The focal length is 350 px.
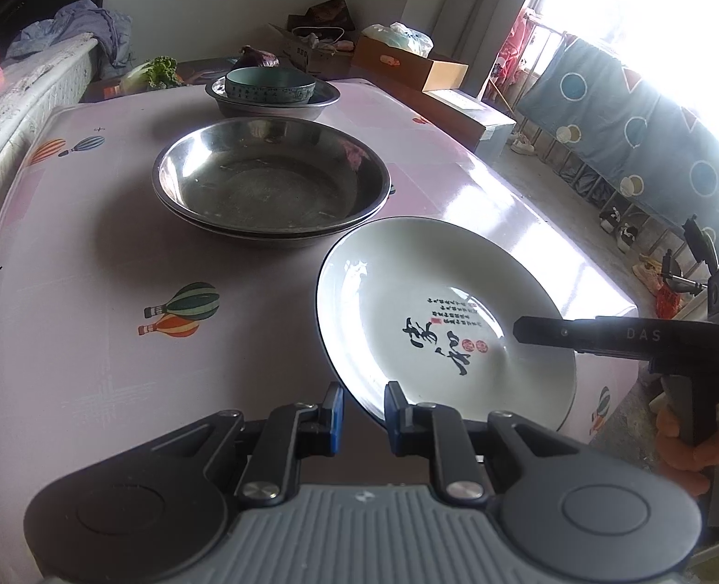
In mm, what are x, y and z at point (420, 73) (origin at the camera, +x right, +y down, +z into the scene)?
(195, -718, 957)

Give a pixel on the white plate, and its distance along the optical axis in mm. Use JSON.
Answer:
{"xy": [434, 308], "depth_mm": 229}

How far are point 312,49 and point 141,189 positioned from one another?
157.7 cm

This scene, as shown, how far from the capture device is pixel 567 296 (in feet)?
1.054

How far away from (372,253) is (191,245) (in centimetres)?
13.4

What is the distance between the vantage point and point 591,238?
5.383 ft

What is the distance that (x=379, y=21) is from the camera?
1.328m

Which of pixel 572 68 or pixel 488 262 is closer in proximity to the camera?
pixel 488 262

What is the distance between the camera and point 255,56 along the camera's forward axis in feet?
1.812

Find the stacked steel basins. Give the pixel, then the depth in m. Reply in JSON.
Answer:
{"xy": [272, 183], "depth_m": 0.301}

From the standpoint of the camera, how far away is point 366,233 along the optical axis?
0.225m

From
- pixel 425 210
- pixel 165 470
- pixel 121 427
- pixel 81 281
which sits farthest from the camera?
pixel 425 210

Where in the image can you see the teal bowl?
[270, 86]

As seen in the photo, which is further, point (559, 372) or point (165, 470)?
point (559, 372)

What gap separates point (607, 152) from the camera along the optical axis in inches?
68.70

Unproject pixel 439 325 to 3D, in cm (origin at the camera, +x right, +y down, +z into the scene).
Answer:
(5.2, 2.1, 22.2)

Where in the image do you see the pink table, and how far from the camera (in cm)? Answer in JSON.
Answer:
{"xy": [96, 253], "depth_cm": 20.5}

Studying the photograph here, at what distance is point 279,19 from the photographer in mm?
1454

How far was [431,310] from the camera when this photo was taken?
0.228 meters

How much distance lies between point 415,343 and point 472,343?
0.043 metres

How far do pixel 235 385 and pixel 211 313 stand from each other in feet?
0.171
